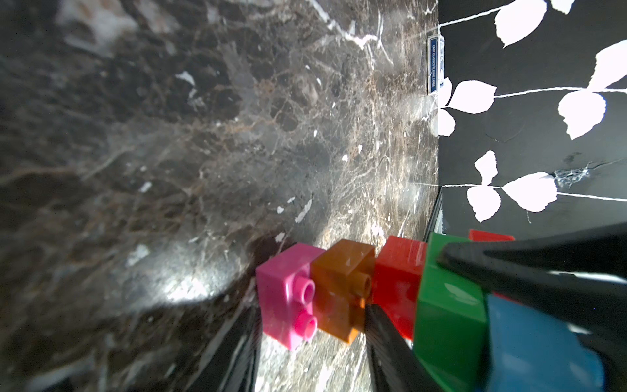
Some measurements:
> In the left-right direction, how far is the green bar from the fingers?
Probably 0.044 m to the right.
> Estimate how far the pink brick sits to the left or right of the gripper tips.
0.009 m to the left.
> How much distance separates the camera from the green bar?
Approximately 0.067 m.
